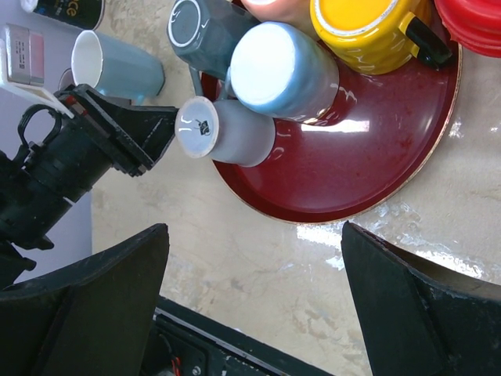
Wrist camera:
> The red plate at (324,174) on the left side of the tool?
No.
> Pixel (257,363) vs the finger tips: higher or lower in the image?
In the image, pixel (257,363) appears lower than the finger tips.
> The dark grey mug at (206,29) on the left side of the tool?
Yes.
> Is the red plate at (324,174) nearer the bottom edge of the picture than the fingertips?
No.
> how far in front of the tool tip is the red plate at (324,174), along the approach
16.0 cm more.
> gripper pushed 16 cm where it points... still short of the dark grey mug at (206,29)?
Yes.
